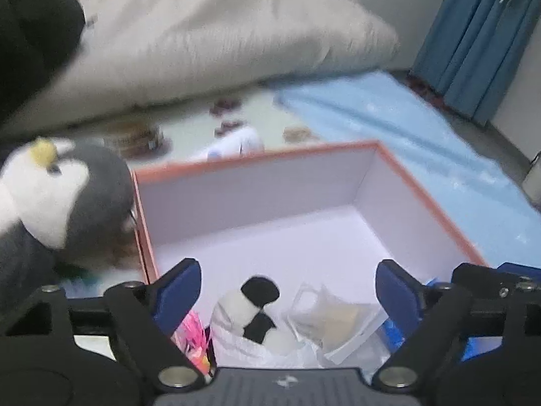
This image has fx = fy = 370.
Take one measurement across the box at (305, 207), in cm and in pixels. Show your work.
True span ≈ 16.3 cm
Edges: (298, 149), (315, 286)
Span in pixels = √((315 - 298)² + (286 - 149)²) = 138 px
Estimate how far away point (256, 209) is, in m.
0.451
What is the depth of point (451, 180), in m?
0.648
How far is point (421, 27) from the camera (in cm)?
209.1
